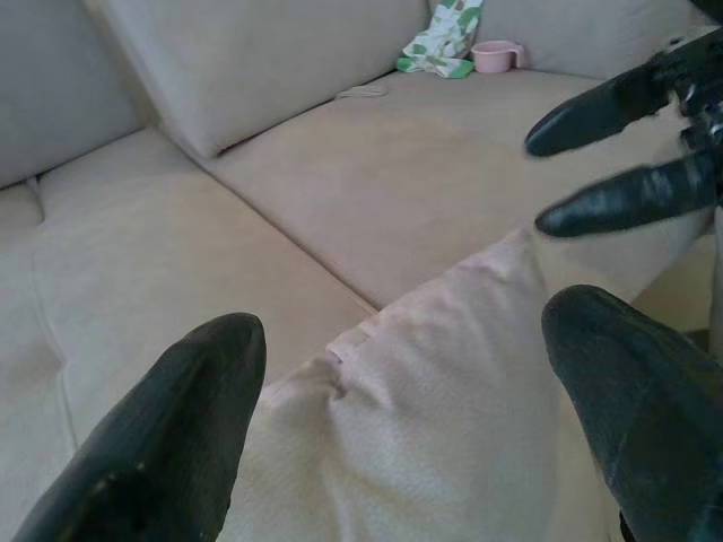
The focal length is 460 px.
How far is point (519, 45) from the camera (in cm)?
82.9
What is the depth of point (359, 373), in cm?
23.4
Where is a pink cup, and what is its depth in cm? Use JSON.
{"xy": [497, 54], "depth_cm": 82.4}
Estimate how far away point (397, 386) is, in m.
0.23
